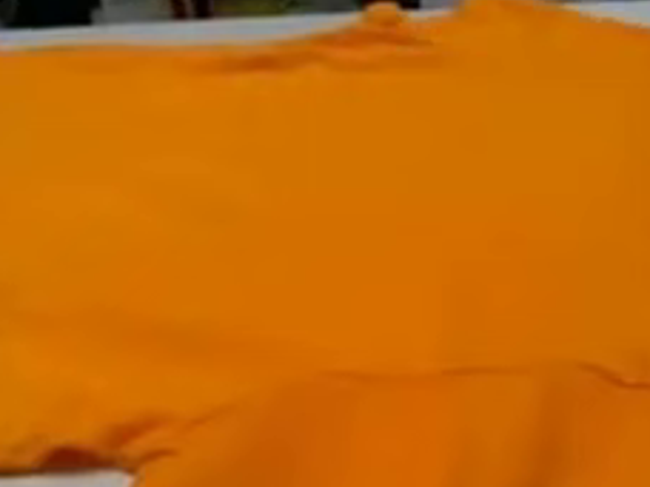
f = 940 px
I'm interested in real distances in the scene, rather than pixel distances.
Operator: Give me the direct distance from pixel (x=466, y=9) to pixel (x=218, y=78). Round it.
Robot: Around 0.18 metres.
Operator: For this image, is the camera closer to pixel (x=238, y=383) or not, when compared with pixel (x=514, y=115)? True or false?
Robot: True
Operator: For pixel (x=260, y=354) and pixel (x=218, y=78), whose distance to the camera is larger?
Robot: That would be pixel (x=218, y=78).
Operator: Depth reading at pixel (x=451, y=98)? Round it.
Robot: 0.52 metres from the camera.
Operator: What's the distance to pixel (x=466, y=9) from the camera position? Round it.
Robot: It's roughly 0.64 metres from the lens.
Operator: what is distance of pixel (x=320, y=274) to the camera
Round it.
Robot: Around 0.37 metres.
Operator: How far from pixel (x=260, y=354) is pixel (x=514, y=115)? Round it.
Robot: That's roughly 0.23 metres.
